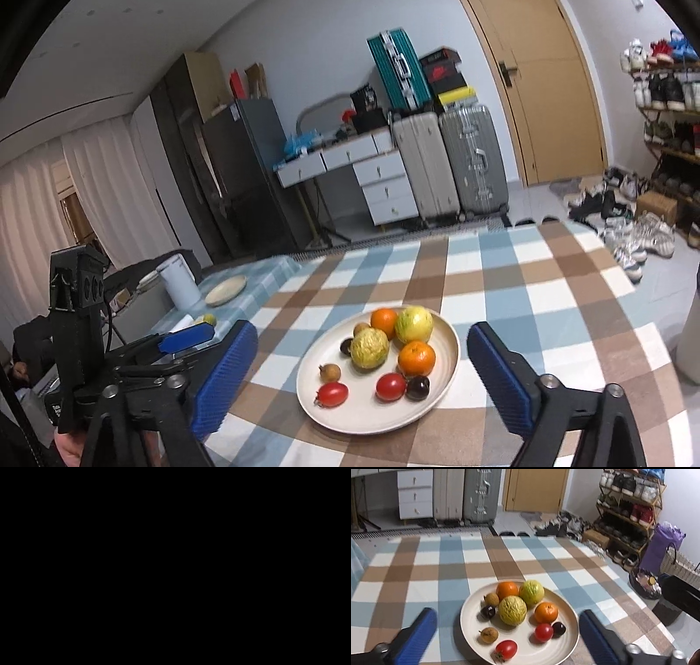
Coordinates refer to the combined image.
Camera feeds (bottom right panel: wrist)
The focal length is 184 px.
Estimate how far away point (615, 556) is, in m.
1.812
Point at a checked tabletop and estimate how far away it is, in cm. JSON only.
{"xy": [441, 577], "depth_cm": 44.9}
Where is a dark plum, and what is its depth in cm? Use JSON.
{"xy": [558, 628], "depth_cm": 32.6}
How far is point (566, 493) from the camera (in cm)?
315.2
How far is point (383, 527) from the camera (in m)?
1.802
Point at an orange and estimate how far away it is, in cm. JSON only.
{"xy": [507, 590], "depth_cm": 37.6}
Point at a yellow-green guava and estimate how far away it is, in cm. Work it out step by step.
Location: (531, 592)
Endpoints: (524, 581), (538, 602)
Size in the image = √((538 − 524)² + (602 − 581)²) = 25 px
Actual size ≈ 5.4 cm
Distance = focal length × actual size ÷ size in the image = 184 × 5.4 ÷ 25 = 39.7 cm
